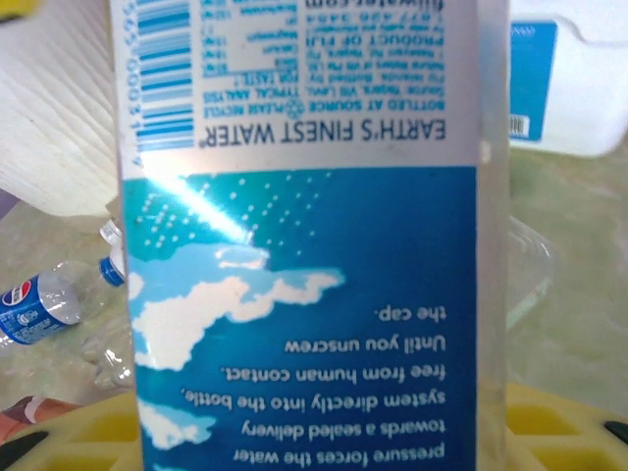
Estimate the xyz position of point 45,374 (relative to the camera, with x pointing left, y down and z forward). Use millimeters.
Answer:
(257, 131, 358)

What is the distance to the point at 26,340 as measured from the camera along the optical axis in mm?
351

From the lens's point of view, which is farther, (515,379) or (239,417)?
(515,379)

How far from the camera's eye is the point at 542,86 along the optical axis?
0.25m

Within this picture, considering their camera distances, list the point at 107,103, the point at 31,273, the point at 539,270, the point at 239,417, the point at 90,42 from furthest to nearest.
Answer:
the point at 31,273
the point at 107,103
the point at 90,42
the point at 539,270
the point at 239,417

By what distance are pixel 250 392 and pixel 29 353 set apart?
451mm

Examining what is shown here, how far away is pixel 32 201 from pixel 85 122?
12.5 centimetres

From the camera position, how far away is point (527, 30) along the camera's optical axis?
0.732 feet

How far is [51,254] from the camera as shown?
464 millimetres

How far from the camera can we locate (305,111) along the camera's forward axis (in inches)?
1.76

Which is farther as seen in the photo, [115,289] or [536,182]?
[115,289]

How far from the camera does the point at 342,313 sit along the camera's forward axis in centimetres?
4.5

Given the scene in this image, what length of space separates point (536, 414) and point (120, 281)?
38.1cm

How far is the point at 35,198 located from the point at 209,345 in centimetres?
44.5

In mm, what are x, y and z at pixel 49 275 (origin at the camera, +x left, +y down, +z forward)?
(252, 37, 356)

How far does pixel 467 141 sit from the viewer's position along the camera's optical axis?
0.05 metres

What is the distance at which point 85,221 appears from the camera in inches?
16.80
